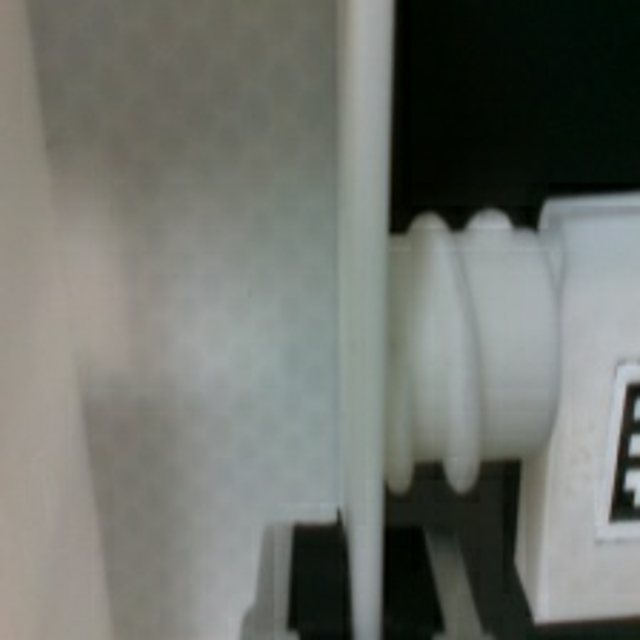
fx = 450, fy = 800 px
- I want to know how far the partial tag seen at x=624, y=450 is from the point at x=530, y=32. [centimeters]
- Roughly 5.2 cm.
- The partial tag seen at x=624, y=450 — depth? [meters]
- It's about 0.094 m away.
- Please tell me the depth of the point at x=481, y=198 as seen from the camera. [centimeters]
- Maybe 9.7 cm.
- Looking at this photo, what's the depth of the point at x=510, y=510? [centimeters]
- Close to 11.3 cm.
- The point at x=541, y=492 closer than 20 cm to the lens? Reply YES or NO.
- YES
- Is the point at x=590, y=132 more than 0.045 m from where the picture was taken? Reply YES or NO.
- YES
